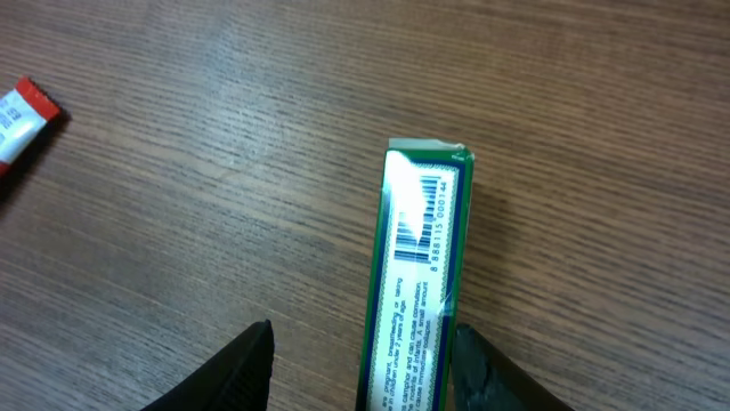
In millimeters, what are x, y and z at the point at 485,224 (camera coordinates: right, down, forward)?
(43, 7, 129)

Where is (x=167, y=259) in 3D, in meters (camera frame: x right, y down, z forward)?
(-0.079, 0.022, 0.150)

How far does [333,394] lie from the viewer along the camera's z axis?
0.131m

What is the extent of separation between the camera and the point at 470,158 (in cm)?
9.7

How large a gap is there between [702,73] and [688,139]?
0.023 metres

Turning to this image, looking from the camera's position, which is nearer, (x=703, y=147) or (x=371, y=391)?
(x=371, y=391)

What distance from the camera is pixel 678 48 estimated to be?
125 mm

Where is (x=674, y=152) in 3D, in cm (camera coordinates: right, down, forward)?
(10.4, -1.7, 12.1)

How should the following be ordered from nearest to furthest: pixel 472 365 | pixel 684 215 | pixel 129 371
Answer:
pixel 472 365 < pixel 684 215 < pixel 129 371

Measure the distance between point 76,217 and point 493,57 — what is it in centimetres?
18.5

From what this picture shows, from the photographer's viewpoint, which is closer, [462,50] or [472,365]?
[472,365]

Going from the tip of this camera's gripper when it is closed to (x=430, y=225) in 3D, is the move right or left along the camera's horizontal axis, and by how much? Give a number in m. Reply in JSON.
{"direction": "right", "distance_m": 0.018}

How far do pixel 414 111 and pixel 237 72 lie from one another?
0.076 metres

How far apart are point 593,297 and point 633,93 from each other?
0.071 m

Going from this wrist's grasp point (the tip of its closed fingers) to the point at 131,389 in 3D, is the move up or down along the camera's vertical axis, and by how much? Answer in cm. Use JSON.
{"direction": "down", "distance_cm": 3.9}

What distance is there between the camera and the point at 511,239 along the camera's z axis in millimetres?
127

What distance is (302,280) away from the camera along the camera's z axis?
13.9 cm

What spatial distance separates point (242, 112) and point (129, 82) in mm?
59

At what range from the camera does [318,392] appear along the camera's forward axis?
0.435ft

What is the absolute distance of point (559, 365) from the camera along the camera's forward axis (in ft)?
0.393

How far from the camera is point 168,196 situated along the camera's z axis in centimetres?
15.3

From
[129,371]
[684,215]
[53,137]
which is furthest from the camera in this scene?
[53,137]

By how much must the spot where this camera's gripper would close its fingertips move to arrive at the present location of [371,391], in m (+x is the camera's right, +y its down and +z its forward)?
(0.003, 0.014, 0.002)

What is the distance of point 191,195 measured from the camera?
151 millimetres

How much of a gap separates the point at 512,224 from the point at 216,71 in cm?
13.4

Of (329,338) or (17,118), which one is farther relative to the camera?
(17,118)

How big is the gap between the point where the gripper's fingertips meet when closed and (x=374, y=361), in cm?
0.7
